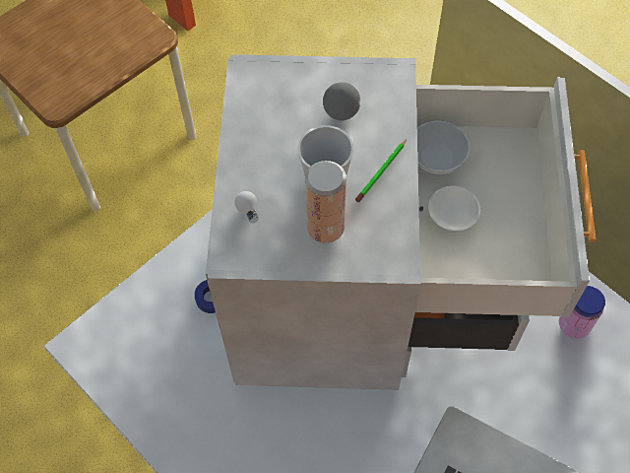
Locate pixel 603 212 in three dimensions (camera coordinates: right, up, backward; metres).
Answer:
(0.650, 0.054, -2.036)

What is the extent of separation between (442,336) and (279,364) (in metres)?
0.28

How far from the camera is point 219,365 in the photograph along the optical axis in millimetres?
1636

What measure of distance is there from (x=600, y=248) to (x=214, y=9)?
164.9 cm

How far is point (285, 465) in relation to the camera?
154.7cm

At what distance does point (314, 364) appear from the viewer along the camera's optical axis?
1.51m

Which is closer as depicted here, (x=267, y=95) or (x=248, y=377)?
(x=267, y=95)

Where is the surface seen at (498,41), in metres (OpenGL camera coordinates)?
(0.390, 0.413, -1.925)

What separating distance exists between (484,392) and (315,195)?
0.63 meters

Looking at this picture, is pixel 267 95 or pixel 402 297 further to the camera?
pixel 267 95

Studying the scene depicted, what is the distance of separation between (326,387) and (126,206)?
1.34 m

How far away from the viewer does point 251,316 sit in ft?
4.43

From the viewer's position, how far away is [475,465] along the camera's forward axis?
5.023 feet

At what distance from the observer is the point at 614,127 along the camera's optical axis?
182.6 centimetres

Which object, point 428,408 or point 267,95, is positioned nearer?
point 267,95

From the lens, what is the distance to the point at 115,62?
96.13 inches

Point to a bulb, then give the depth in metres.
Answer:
(247,205), 1.264 metres

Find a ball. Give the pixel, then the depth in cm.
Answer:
[342, 101], 131.9 cm

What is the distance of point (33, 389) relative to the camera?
2481mm
